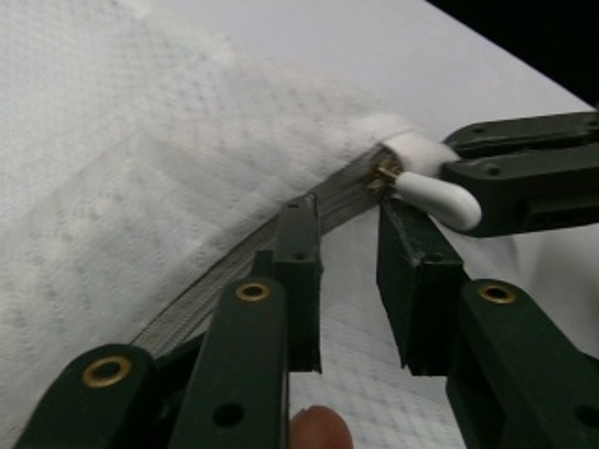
[request] From the camera, how far is the spot at (420, 34)?
a: 401 millimetres
b: 282 millimetres
[reply] b
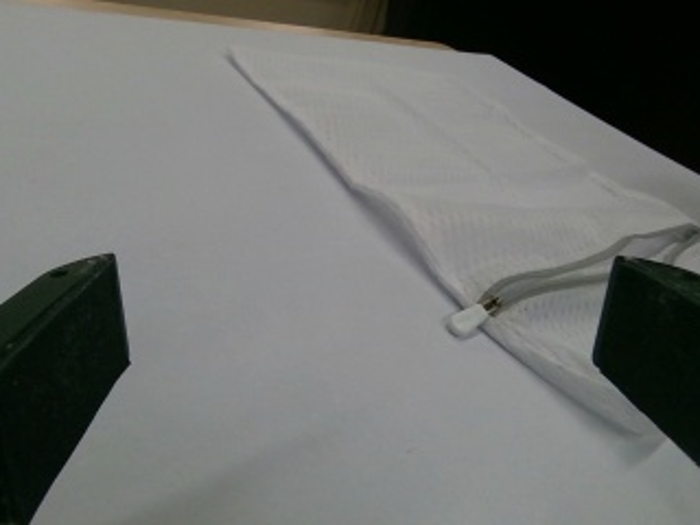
[request] From the camera, how far is the spot at (184, 248)?
a: 214 millimetres
b: 348 millimetres
c: 132 millimetres
[reply] a
